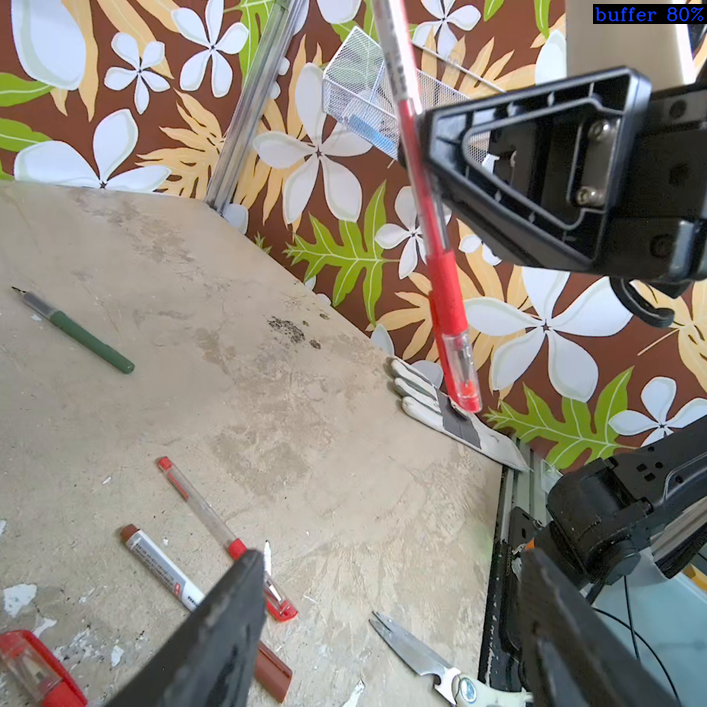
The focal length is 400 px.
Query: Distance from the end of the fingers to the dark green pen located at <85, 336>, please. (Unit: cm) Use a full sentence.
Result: The distance from the fingertips to the dark green pen located at <85, 336> is 37.8cm.
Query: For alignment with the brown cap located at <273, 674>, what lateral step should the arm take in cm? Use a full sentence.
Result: To line the gripper up with the brown cap located at <273, 674>, it needs to move 7.2cm to the left.
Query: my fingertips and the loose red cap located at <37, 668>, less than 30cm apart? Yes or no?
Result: yes
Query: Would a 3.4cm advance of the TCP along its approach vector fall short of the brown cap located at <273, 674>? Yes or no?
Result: yes
